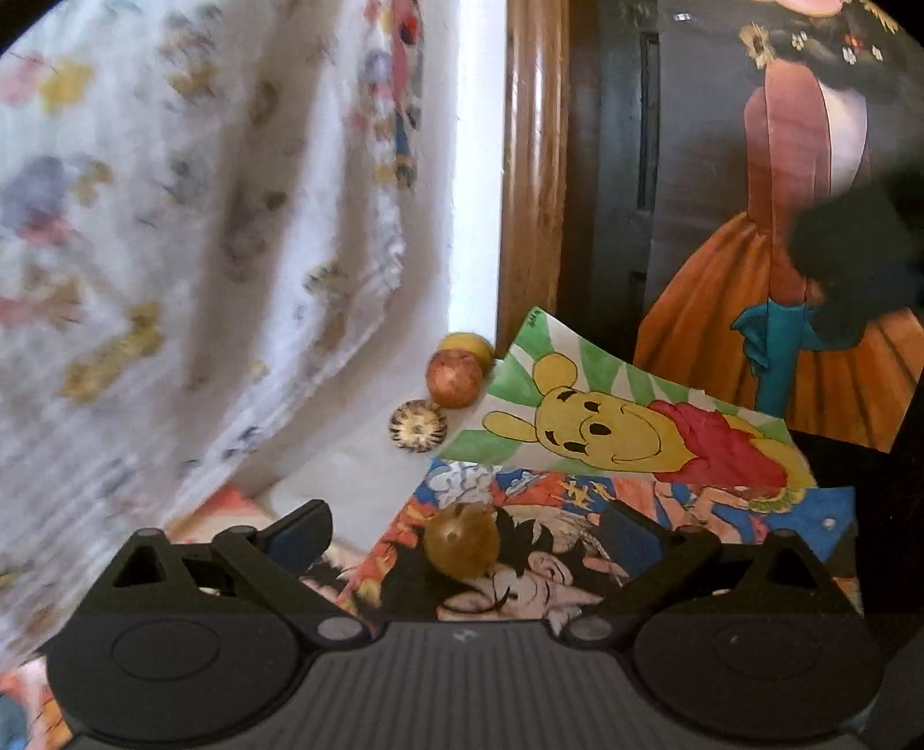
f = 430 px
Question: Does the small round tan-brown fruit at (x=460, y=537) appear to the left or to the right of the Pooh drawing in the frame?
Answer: Left

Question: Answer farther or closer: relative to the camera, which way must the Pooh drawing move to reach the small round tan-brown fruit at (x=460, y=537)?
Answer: Closer

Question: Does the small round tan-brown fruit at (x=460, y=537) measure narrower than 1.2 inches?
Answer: No

